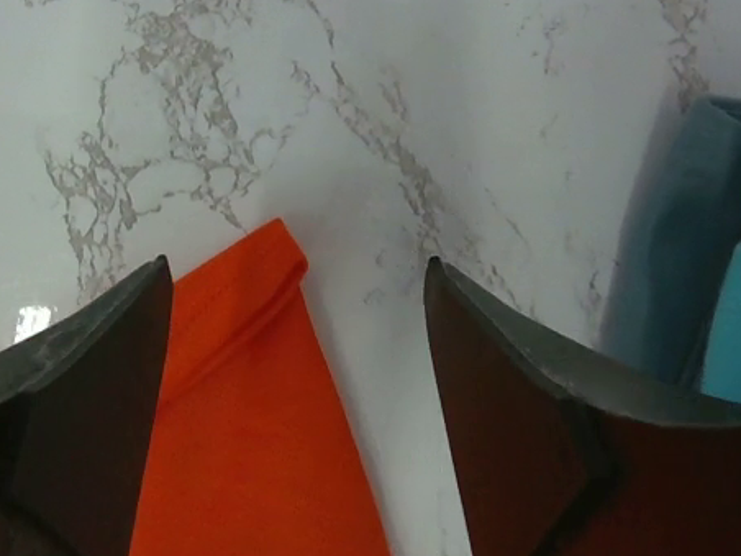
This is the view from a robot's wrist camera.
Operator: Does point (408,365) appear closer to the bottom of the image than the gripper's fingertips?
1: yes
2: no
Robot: 1
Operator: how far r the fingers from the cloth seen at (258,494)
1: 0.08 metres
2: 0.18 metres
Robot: 1
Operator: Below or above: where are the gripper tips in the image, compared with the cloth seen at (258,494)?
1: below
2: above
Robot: 2
